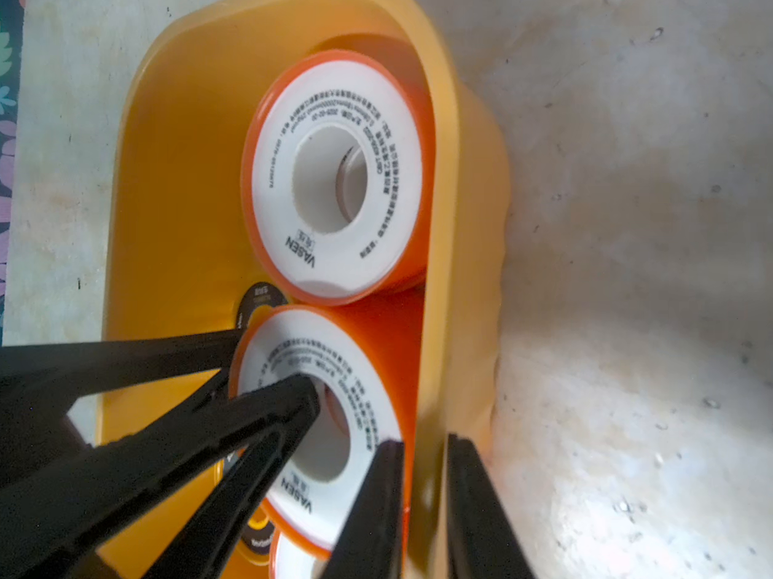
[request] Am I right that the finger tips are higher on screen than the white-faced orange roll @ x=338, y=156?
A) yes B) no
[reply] B
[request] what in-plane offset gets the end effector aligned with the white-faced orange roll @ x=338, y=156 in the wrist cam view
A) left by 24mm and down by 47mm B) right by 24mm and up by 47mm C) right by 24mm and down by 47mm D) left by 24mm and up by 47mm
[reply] D
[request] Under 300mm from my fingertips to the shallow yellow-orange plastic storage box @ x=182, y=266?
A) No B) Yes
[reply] B
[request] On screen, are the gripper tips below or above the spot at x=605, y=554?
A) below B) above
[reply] B
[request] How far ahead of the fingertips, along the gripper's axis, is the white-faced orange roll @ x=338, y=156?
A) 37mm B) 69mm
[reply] B
